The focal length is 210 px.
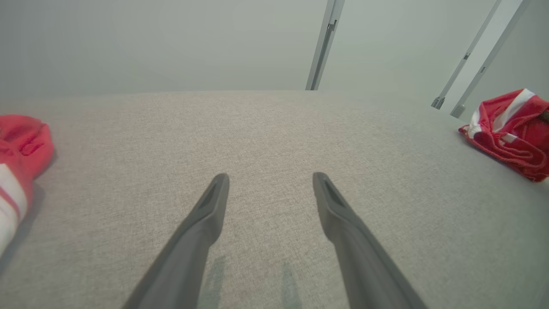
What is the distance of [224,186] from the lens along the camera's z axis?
0.309ft

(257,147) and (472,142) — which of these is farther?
(472,142)

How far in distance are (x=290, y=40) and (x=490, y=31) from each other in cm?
102.1

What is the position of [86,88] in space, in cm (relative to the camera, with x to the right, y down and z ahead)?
(-46.7, -15.2, 51.6)

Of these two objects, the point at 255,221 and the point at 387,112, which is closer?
the point at 255,221

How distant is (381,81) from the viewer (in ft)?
3.044

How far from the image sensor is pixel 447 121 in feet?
1.518

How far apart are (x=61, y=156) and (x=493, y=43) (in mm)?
1509

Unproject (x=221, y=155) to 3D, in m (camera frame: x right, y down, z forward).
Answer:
(-0.053, 0.006, 0.218)

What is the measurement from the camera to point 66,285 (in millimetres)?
111

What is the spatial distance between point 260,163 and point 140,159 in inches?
4.41

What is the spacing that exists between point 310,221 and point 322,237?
0.60 inches

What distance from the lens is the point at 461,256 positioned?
0.595 feet

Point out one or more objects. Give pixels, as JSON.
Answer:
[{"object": "garment", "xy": [510, 128]}]

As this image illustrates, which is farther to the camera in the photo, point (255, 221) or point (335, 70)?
point (335, 70)

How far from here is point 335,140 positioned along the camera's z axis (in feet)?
0.920

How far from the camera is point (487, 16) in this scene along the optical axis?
0.908m

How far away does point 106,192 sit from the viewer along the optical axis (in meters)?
0.160
